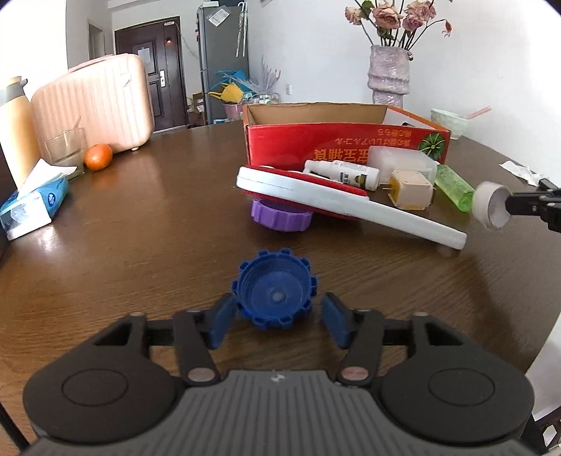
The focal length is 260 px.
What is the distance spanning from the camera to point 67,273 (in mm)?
200

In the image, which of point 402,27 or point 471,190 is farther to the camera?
point 402,27

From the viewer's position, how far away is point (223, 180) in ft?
1.143

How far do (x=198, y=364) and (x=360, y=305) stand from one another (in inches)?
5.34

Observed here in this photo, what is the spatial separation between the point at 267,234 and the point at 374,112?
46.1 cm

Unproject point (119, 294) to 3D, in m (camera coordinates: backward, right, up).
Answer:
(-0.183, -0.132, -0.050)

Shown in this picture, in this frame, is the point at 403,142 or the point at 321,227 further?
the point at 403,142

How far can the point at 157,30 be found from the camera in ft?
10.262

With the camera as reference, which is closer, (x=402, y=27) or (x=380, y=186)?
(x=380, y=186)

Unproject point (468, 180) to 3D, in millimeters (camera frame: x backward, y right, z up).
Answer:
(-354, 321, 91)

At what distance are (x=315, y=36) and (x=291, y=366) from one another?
1.786m

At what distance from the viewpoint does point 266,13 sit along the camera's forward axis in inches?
71.66

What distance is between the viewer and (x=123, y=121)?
1.561 feet

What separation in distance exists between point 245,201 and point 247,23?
3177 mm

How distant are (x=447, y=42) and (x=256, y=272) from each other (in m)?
0.958

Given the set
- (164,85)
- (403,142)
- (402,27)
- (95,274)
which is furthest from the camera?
(164,85)

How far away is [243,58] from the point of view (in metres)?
2.611

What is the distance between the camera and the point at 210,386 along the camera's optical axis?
55 millimetres

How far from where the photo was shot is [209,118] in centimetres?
292.5

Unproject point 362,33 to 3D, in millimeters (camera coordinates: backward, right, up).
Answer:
(-954, 401, 978)

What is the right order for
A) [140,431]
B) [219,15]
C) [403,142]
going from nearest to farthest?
[140,431] → [403,142] → [219,15]

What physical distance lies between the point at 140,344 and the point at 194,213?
8.82 inches

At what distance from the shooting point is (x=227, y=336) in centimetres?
15.5
